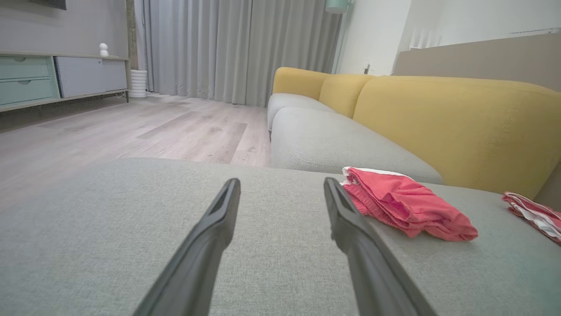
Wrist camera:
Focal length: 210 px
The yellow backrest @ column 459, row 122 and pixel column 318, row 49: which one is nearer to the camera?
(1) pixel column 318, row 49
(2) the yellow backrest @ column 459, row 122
2

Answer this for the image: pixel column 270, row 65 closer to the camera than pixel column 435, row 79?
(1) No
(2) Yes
1

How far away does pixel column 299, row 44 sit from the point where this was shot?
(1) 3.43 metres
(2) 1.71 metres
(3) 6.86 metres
1

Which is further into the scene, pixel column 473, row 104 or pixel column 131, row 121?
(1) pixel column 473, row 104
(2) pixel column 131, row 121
2

